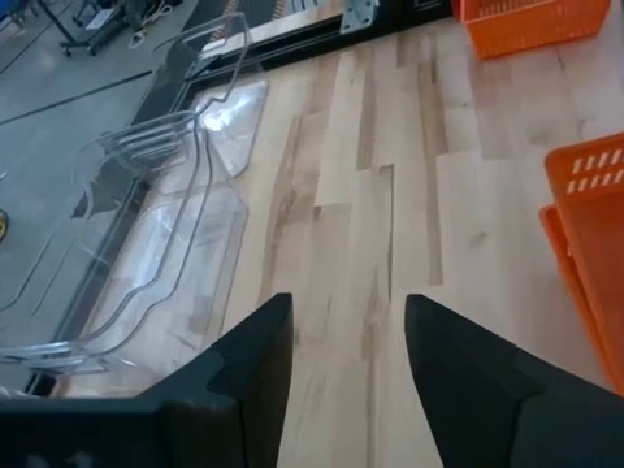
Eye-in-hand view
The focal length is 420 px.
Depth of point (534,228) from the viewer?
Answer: 35.1 centimeters
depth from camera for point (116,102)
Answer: 318.7 centimeters
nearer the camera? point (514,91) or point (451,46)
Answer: point (514,91)
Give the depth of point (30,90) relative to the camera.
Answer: 416.5 centimeters
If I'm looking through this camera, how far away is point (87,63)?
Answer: 398.8 centimeters
